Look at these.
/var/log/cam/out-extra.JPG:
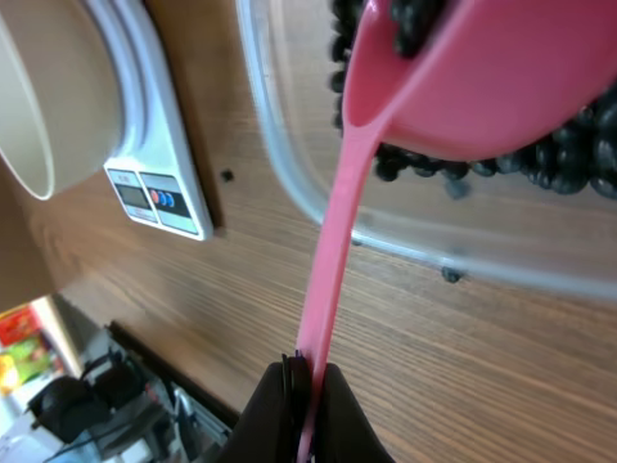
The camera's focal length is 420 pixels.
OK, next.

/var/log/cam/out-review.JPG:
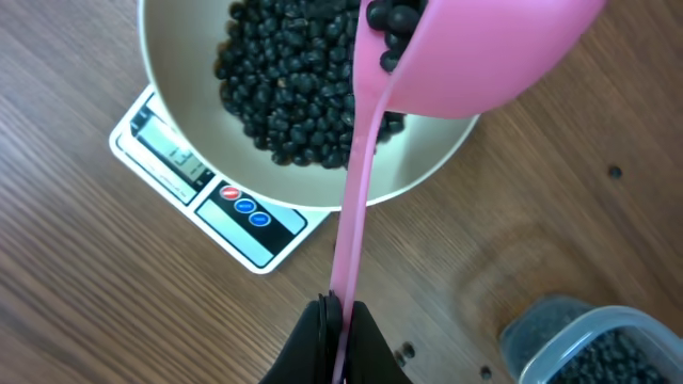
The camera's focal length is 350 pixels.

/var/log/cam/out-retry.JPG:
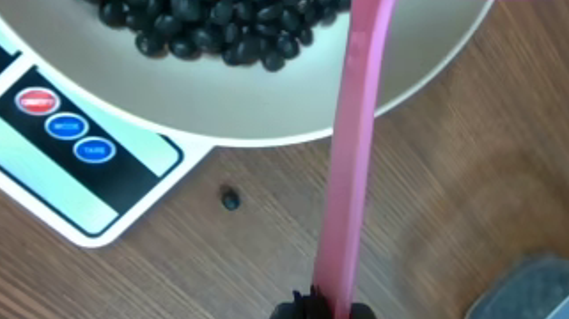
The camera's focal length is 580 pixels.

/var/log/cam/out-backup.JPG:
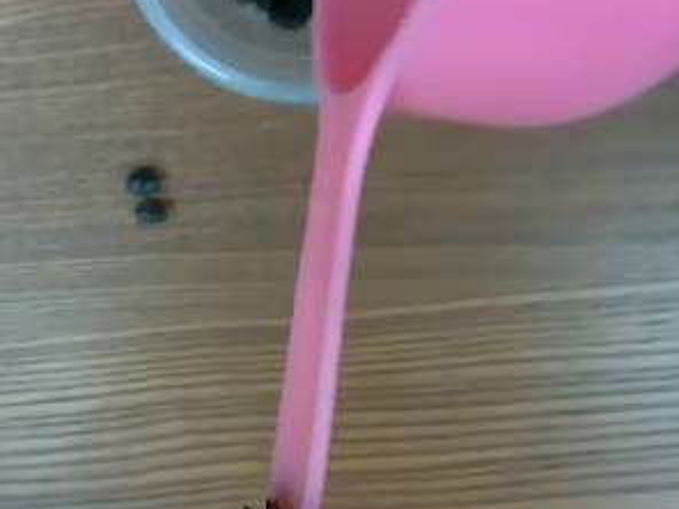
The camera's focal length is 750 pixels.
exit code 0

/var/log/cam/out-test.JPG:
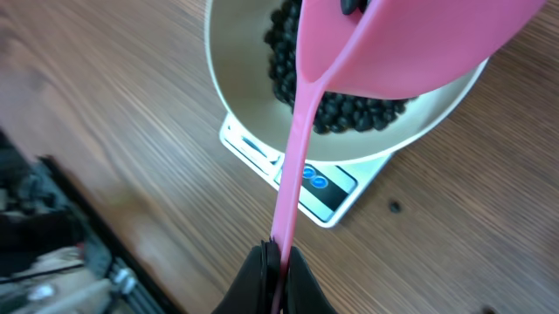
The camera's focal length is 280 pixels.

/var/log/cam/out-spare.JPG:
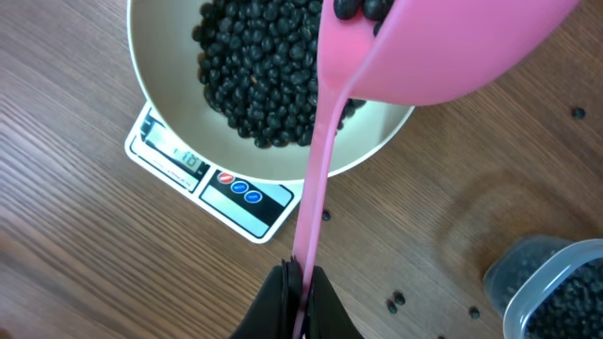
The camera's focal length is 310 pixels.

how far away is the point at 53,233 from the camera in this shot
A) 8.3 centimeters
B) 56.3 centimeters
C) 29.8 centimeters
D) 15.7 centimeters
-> C
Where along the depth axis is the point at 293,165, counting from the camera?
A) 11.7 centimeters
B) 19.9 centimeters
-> B
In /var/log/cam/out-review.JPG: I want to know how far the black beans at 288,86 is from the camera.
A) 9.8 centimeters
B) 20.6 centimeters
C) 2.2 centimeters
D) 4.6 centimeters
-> B
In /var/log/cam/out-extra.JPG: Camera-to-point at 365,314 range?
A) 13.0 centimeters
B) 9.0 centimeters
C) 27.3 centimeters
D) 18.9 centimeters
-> C
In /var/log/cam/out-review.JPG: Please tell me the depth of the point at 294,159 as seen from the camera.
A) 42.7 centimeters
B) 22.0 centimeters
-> B
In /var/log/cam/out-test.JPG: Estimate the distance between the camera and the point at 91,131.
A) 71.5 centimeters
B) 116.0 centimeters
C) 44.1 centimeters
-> C
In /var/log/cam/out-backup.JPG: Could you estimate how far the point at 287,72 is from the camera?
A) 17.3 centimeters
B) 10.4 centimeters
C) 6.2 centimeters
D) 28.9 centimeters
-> A
